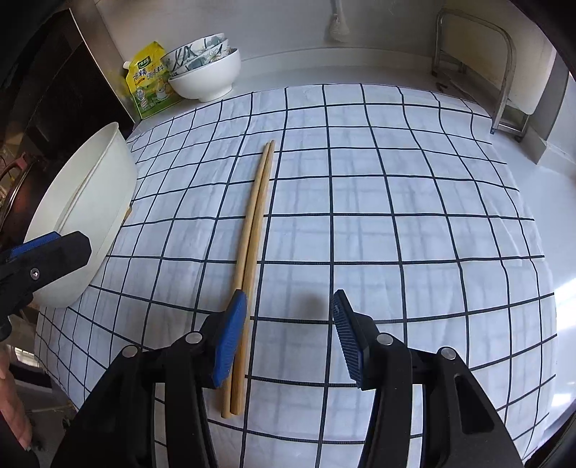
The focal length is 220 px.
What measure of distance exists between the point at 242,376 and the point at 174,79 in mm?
402

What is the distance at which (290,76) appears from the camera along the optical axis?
0.312 m

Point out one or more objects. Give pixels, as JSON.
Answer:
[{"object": "pot", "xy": [26, 195]}]

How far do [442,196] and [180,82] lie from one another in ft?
1.270

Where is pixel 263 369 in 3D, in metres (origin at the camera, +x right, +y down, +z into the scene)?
(-0.016, 0.074, 0.118)

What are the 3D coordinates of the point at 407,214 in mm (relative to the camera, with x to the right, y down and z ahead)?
(88, -23, 147)

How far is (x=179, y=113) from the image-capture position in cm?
33.0

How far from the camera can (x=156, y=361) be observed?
6.5 cm

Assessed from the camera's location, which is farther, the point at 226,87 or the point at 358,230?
the point at 226,87

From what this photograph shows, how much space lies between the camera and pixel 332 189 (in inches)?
6.68

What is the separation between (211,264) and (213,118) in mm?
215

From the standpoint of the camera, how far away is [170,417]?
0.130 ft

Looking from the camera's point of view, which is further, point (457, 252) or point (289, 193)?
point (289, 193)

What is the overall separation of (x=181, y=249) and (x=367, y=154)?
0.183 meters

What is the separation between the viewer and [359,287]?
0.432 ft

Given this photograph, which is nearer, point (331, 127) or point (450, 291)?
point (450, 291)

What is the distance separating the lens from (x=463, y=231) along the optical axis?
131mm

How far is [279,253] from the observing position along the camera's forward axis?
15.2 centimetres
